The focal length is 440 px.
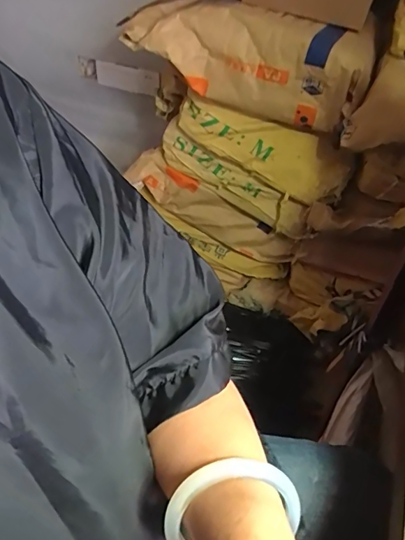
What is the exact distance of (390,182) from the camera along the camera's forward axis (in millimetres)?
994

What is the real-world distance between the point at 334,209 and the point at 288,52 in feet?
1.311

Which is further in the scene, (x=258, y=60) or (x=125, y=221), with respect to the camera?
(x=258, y=60)

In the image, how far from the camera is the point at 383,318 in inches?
30.58

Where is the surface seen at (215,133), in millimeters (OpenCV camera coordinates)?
(32, -338, 1099)

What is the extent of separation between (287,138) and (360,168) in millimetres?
189

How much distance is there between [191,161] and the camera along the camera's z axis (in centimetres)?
124.9

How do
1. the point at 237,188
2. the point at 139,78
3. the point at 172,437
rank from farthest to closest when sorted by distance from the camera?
1. the point at 139,78
2. the point at 237,188
3. the point at 172,437

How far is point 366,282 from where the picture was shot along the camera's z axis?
4.173ft

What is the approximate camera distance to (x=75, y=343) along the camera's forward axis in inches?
8.26

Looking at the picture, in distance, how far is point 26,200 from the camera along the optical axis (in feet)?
0.615

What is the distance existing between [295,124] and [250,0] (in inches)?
11.66

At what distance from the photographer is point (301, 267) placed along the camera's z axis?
4.286ft

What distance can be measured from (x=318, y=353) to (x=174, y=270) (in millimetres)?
1129

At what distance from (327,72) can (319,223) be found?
1.113 feet

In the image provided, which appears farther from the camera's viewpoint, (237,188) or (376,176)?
(237,188)

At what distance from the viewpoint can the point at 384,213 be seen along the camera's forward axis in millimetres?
1067

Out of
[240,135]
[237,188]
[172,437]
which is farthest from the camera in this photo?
[237,188]

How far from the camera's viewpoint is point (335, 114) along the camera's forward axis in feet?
3.118

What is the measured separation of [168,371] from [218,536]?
4.35 inches

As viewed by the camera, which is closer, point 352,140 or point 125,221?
point 125,221

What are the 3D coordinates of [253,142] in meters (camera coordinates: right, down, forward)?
(0.127, -0.314, 1.094)

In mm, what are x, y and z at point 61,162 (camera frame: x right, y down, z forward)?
(-68, -51, 212)
